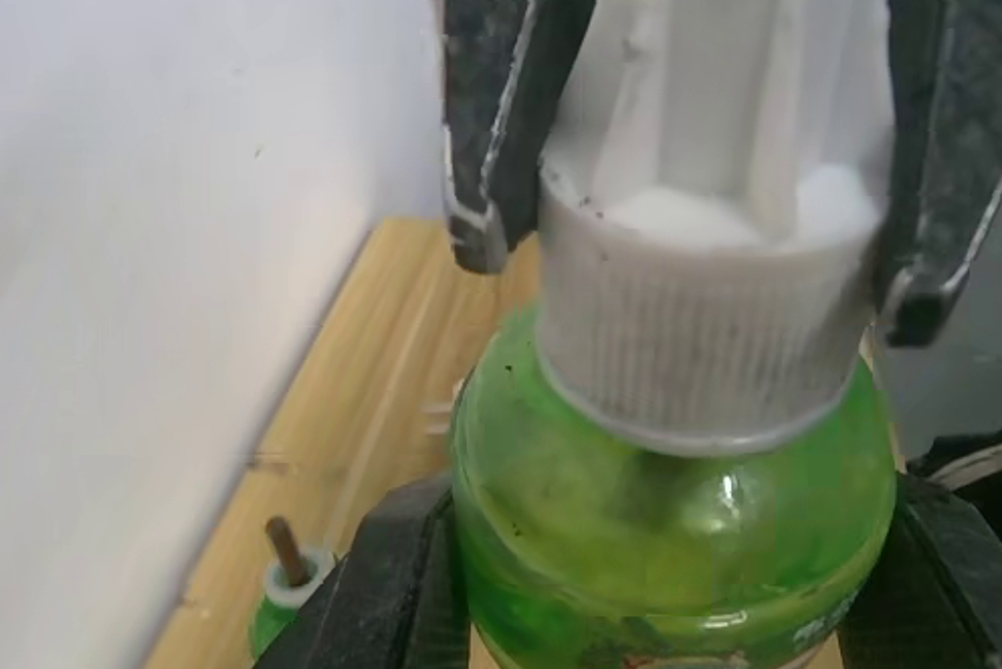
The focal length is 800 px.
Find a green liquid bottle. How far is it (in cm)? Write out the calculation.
Position in the image: (655, 593)
Endpoints: (454, 503), (870, 567)
Size in the image = √((870 - 454)² + (567 - 503)²) = 421 px
True size ≈ 3.7 cm
Distance = focal length × true size / size in the image = 800 × 3.7 / 421 = 7.0 cm
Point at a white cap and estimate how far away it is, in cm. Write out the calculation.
Position in the image: (718, 158)
Endpoints: (542, 191), (886, 198)
Size in the image = √((886 - 542)² + (198 - 191)²) = 344 px
True size ≈ 2.2 cm
Distance = focal length × true size / size in the image = 800 × 2.2 / 344 = 5.1 cm
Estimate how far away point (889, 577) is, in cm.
7.4
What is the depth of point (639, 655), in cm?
6.7
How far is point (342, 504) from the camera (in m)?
0.32
